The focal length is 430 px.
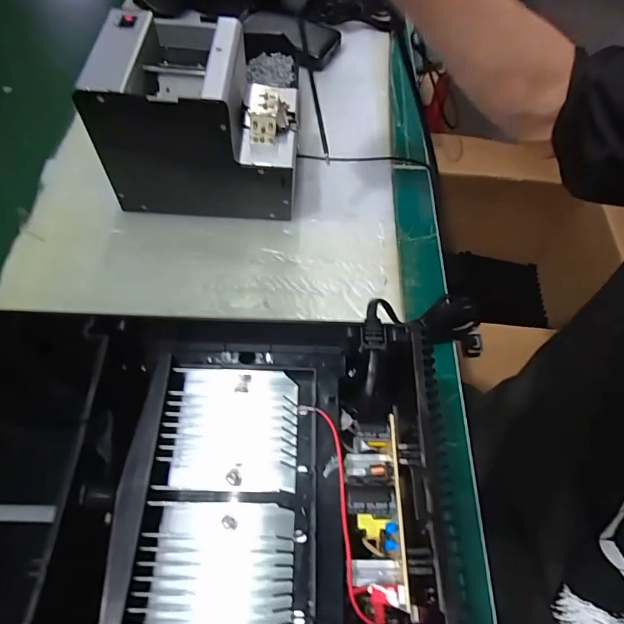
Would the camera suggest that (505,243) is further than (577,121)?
Yes

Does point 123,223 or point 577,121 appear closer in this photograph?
point 577,121

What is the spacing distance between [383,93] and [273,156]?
27.5cm

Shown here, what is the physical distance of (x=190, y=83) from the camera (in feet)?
1.318

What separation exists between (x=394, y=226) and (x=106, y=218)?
0.309m

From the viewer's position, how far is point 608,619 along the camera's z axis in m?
0.273

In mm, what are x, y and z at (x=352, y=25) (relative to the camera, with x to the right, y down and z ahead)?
(61, -434, 652)

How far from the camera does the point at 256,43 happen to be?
54.6 centimetres

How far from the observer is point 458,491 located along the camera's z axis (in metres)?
0.359

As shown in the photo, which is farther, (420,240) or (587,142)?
(420,240)

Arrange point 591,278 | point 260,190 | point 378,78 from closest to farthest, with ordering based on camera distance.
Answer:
point 260,190, point 378,78, point 591,278

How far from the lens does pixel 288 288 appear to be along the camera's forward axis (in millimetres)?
428

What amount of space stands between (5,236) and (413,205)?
941 millimetres

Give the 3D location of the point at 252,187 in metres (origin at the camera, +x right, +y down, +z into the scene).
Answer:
(-0.059, -0.124, 0.430)

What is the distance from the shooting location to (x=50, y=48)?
119.5 cm

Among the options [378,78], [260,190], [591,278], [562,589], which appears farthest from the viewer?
[591,278]

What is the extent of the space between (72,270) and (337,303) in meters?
0.261

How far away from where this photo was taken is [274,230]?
1.523 ft

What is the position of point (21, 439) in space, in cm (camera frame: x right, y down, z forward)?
(-21.9, 9.6, 32.7)

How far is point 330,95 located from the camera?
1.944 ft

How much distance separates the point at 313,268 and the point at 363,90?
316mm

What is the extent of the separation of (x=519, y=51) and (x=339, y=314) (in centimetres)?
25.4

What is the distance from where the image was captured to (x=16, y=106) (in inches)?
47.61
